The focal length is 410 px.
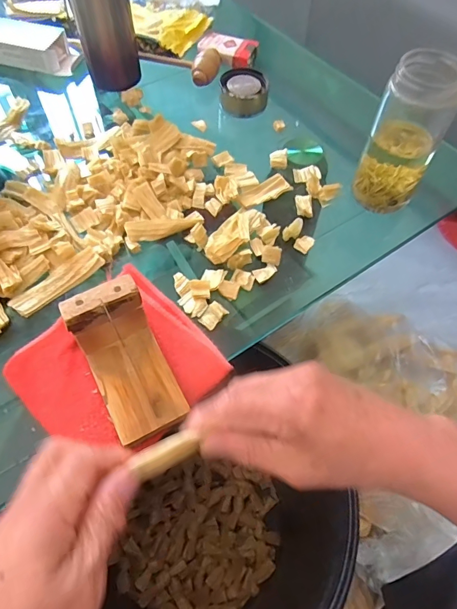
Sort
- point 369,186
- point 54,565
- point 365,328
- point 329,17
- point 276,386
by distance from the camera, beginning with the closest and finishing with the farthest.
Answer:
1. point 54,565
2. point 276,386
3. point 369,186
4. point 365,328
5. point 329,17

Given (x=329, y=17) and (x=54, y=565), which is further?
(x=329, y=17)

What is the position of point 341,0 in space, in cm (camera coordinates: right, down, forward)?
(24.2, -65.0, 87.7)

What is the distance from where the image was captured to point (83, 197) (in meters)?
0.47

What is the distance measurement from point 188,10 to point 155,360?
60.1 cm

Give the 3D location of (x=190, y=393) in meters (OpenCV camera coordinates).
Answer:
(-0.034, 0.079, 0.364)

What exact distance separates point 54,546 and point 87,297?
0.17 meters

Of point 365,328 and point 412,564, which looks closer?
point 412,564

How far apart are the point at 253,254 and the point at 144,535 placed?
0.49 metres

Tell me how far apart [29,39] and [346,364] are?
2.398ft

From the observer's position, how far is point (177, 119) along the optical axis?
910mm

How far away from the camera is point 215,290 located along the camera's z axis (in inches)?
16.33

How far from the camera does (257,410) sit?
0.800 feet

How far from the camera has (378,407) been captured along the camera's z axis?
0.25 meters

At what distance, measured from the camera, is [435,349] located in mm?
832

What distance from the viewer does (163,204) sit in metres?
0.47

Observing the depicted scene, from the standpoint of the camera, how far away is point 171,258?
0.70 m

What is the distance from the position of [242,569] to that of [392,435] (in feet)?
1.70

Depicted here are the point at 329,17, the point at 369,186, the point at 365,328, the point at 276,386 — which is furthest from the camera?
the point at 329,17

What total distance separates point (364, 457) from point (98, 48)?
0.60 metres

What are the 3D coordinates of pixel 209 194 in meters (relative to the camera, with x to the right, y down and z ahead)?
(-0.022, -0.131, 0.485)

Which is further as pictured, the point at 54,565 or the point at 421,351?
the point at 421,351

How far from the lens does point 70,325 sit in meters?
0.31
